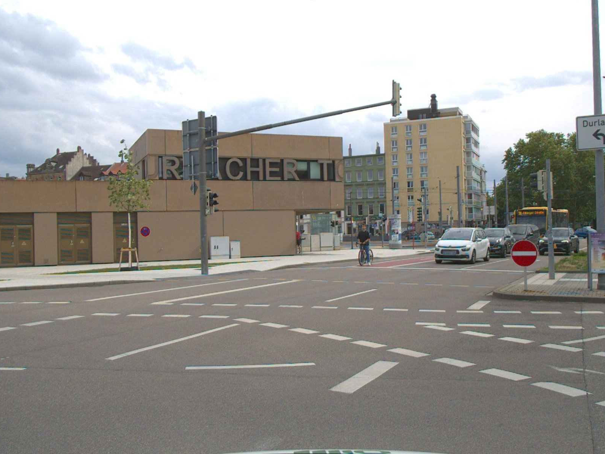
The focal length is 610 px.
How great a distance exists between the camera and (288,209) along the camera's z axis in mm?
39679

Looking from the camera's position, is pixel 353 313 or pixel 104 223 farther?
pixel 104 223

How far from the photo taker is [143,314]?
36.7 ft

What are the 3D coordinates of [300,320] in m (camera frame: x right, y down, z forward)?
(-0.03, 1.50, 10.30)

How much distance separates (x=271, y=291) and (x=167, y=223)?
22425 mm

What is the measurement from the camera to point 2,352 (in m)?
7.81

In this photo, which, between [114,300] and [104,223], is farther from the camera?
[104,223]

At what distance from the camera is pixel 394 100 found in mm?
20859

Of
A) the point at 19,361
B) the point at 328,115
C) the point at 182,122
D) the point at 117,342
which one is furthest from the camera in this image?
the point at 182,122

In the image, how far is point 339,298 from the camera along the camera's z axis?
13.7m

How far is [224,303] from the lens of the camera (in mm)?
12784

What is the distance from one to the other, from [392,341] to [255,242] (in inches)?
1209

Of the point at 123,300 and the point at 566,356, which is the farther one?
the point at 123,300

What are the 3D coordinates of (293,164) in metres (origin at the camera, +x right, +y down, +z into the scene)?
(-0.59, -3.91, 40.14)

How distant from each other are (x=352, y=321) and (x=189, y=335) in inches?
111

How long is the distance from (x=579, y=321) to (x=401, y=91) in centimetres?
1253

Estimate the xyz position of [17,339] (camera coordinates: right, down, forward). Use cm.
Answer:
(-402, 152, 869)

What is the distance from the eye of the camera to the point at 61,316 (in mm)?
11119

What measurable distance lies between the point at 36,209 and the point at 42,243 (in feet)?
5.94

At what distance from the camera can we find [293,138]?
39.9 meters

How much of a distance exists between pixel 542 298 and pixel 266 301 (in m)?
5.97

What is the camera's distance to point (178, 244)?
121 ft

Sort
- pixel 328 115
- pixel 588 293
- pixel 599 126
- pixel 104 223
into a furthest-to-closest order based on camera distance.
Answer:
1. pixel 104 223
2. pixel 328 115
3. pixel 599 126
4. pixel 588 293
